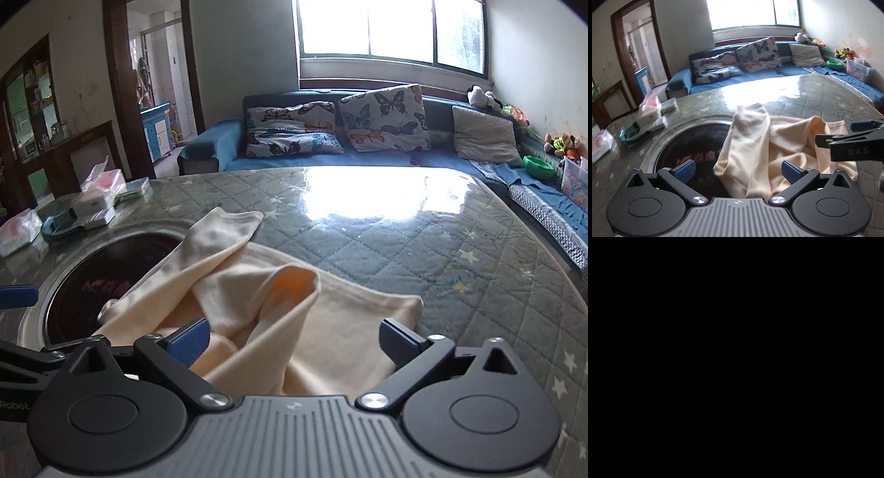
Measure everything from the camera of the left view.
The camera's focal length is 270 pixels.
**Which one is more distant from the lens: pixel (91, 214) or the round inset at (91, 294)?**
Pixel (91, 214).

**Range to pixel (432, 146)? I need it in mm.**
About 1715 millimetres.

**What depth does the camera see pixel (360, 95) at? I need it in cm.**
About 158.4 centimetres.

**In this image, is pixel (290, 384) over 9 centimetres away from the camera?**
Yes.

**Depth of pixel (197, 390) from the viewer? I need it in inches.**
About 2.4 inches.

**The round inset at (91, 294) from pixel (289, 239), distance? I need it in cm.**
About 26.9 centimetres.

